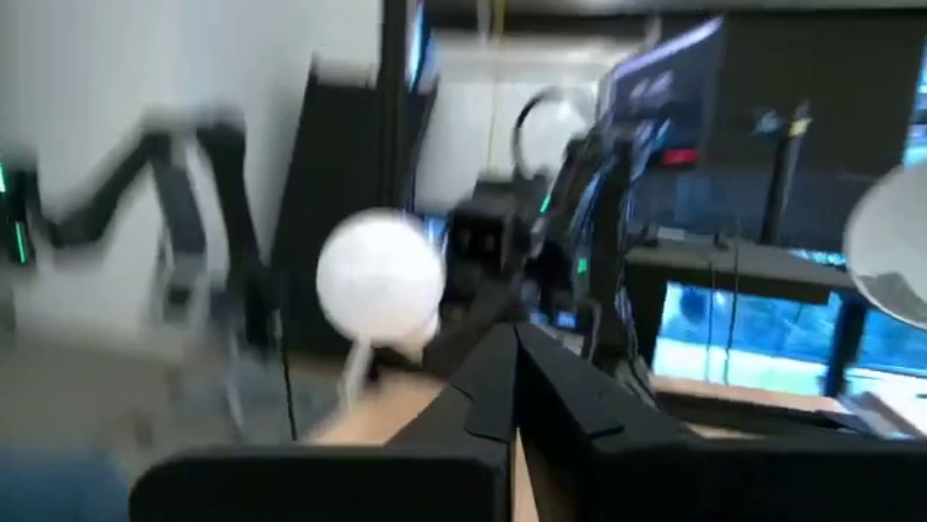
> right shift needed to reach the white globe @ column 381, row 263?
No
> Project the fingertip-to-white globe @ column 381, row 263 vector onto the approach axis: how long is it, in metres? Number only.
0.095
